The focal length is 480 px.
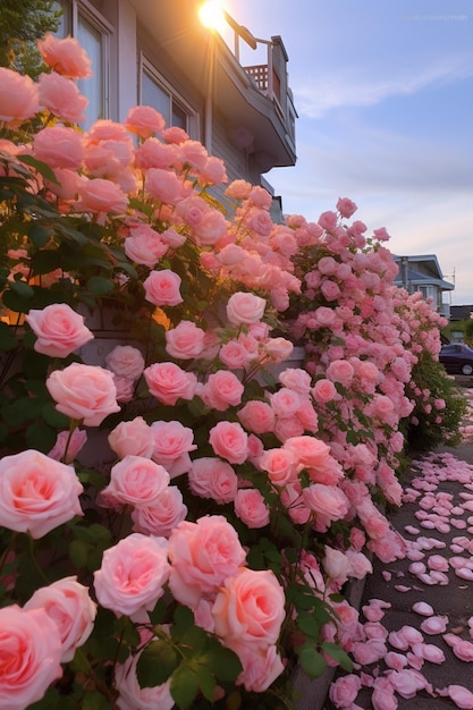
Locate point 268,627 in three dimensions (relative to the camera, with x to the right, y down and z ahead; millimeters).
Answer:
(55, 471, 835)

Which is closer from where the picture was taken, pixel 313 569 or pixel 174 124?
pixel 313 569

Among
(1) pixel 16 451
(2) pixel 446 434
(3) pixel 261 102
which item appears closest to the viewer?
(1) pixel 16 451

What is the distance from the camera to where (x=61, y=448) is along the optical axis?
4.23 ft

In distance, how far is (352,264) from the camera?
12.3 feet

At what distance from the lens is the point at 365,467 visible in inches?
109

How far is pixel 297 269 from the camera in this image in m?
3.84

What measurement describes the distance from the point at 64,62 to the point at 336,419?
209 centimetres

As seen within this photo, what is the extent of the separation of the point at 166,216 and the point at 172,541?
1.45 m

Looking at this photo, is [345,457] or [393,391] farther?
[393,391]

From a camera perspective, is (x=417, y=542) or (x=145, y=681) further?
(x=417, y=542)

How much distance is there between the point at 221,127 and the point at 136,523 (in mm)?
8499

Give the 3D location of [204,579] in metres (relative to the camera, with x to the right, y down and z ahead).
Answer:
(-0.06, 0.40, 0.87)

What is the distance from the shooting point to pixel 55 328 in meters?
1.11

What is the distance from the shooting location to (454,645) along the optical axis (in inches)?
95.9

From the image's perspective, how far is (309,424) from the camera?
5.87 feet

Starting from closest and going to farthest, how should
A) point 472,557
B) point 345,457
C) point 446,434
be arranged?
1. point 345,457
2. point 472,557
3. point 446,434

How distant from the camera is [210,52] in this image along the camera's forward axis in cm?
641

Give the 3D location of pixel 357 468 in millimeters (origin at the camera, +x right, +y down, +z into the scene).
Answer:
(689, 647, 2746)

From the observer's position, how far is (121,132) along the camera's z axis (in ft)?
5.93

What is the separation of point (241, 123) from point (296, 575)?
27.6ft

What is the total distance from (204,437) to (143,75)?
233 inches

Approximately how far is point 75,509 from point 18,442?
1.85 ft
